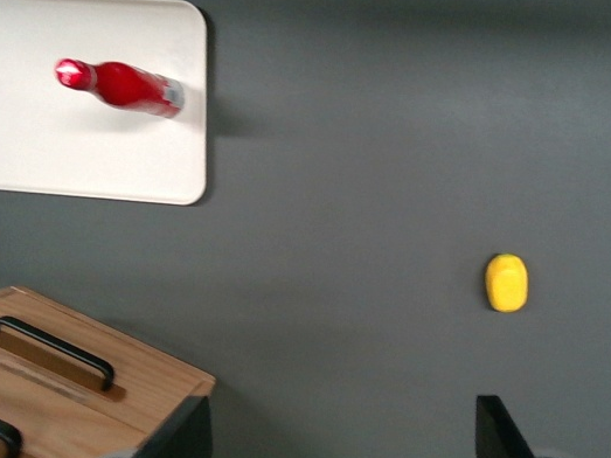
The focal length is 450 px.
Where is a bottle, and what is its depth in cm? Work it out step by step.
Position in the image: (123, 85)
Edges: (112, 106), (126, 65)
Apparent size = √((126 − 112)² + (106 − 65)²) = 43 px
True size ≈ 4.8 cm
Depth = focal length × true size / apparent size = 450 × 4.8 / 43 = 50.2 cm
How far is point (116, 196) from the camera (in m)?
0.642
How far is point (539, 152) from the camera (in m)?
0.593
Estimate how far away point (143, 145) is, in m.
0.625
